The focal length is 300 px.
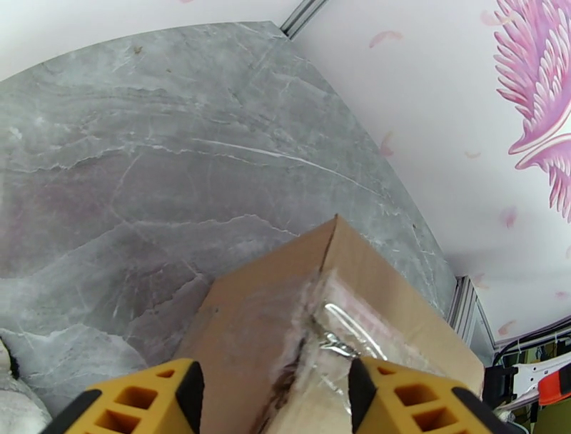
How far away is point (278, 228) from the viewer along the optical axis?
0.346 metres

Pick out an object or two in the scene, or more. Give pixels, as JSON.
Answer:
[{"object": "torn tape", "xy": [342, 332]}]

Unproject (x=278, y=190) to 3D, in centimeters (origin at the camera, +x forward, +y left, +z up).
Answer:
(36.5, 0.1, 4.0)

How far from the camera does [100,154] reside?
0.828ft

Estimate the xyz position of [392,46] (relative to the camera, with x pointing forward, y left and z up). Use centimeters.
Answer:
(49.5, -23.3, 36.2)

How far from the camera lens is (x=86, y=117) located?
9.95 inches

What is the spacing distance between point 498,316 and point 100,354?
0.875 meters

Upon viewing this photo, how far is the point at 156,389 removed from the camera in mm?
66

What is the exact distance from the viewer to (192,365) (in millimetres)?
83

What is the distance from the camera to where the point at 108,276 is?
0.223m

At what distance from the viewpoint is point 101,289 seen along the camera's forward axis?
0.215m

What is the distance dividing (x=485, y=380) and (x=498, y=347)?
432mm

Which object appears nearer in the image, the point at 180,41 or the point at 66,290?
the point at 66,290

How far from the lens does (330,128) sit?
1.584ft

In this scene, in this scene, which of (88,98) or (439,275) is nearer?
(88,98)

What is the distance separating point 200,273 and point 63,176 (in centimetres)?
16.6

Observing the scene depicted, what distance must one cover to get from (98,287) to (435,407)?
24.9cm

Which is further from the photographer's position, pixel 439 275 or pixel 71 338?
pixel 439 275
